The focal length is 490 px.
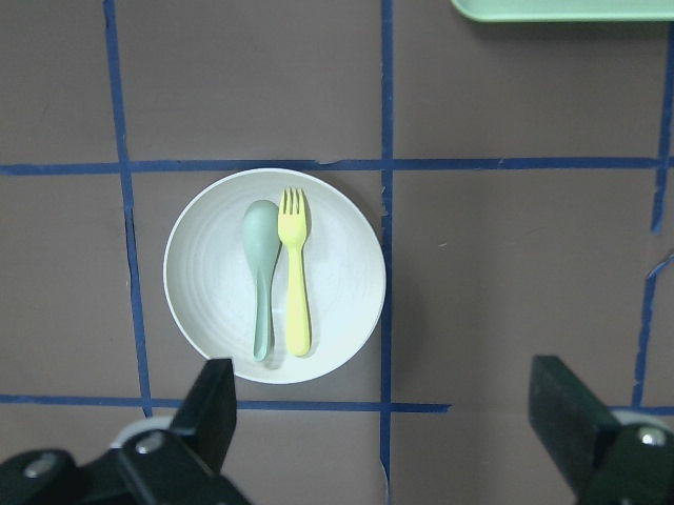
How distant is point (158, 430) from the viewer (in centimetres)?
10.5

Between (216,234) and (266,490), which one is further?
(266,490)

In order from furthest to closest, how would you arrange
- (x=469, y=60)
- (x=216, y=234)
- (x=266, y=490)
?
1. (x=266, y=490)
2. (x=216, y=234)
3. (x=469, y=60)

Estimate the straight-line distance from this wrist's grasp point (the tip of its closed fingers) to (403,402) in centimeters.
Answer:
34.4

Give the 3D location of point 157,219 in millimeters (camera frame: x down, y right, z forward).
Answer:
(-29, -175, 458)

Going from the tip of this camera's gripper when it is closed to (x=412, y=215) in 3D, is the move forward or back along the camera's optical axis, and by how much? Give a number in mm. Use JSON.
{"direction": "forward", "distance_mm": 287}

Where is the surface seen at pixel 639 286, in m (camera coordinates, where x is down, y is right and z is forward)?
(0.033, 0.268, 0.449)

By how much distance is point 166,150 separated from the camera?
44.5 cm

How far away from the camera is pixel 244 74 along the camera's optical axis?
1.407 feet

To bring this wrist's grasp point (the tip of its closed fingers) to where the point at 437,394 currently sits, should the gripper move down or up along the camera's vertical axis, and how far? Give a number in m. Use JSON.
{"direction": "down", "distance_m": 0.101}

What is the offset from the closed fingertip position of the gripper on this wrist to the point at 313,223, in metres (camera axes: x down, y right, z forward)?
(-0.063, -0.041, 0.292)

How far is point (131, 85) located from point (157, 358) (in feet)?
0.84

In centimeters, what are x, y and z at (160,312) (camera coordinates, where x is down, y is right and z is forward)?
(6.0, -17.9, 47.7)

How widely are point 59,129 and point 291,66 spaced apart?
0.22 meters

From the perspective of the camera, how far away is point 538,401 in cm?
13.8

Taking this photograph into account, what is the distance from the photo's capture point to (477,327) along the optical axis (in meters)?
0.46

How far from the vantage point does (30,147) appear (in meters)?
0.45

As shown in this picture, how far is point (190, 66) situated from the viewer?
16.90 inches

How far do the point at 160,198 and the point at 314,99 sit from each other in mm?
168

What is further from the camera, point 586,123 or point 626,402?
point 626,402

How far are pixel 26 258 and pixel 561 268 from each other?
0.50 meters

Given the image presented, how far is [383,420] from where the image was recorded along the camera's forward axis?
486mm

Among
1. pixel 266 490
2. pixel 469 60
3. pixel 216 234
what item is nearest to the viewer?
pixel 469 60

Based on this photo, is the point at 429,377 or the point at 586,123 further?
the point at 429,377

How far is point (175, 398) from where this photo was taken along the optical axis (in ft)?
1.62

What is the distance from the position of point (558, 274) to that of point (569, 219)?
0.05 metres

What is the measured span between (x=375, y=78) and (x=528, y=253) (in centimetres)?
20.7
